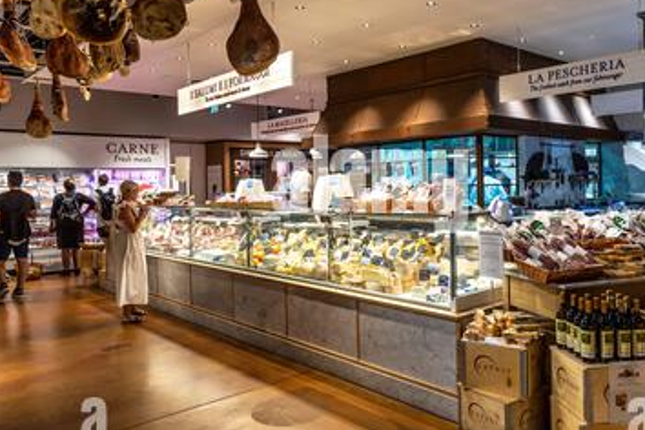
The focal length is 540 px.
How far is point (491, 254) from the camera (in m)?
3.277
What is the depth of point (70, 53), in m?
3.512
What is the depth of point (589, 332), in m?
2.635
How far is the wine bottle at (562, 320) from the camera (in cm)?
287.9
